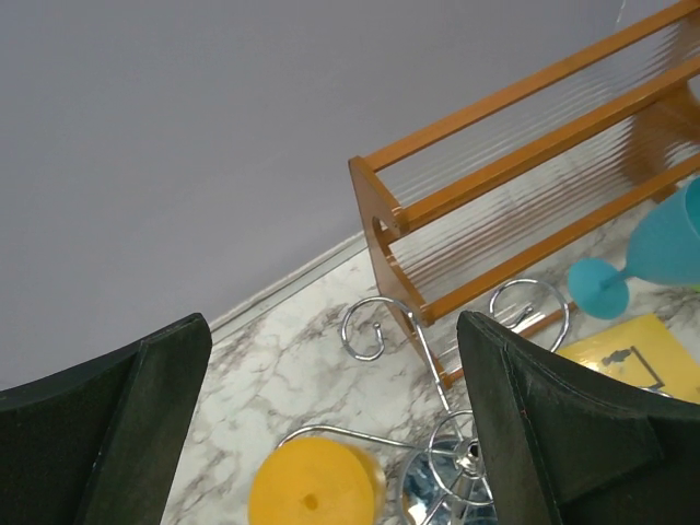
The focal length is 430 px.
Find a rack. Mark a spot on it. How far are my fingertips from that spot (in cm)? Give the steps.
Where the fingertips would meet: at (333, 321), depth ≈ 14.9 cm
Rack: at (433, 208), depth ≈ 41.3 cm
Ahead = object depth − fingertip depth = 41.3 − 14.9 = 26.4 cm
Right of the fingertips ≈ 8.4 cm
Down from the fingertips ≈ -7.6 cm
Total distance = √(ahead² + right² + down²) = √(26.4² + 8.4² + (-7.6)²) = 28.7 cm
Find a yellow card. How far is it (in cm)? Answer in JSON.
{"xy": [638, 352], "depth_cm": 57.4}
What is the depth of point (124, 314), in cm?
61.9
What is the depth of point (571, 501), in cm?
7.4
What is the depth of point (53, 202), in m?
0.457
